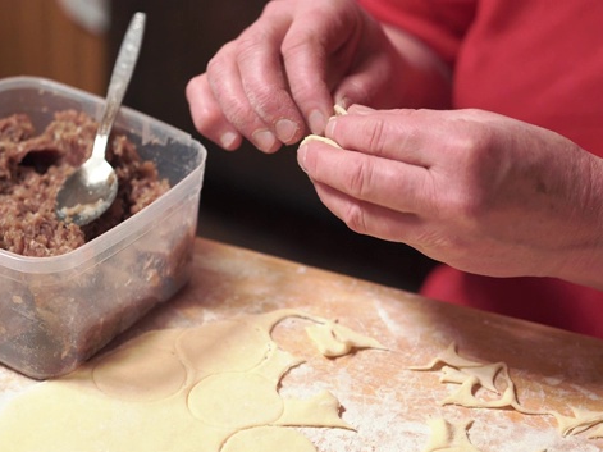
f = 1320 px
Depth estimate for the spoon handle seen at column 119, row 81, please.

Its depth is about 27.8 inches.

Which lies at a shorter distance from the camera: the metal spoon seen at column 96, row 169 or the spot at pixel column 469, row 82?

Pretty sure it's the metal spoon seen at column 96, row 169.

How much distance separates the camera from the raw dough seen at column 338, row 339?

26.4 inches, roughly.

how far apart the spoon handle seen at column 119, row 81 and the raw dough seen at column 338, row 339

7.2 inches

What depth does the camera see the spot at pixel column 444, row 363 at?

Somewhere near 26.2 inches.

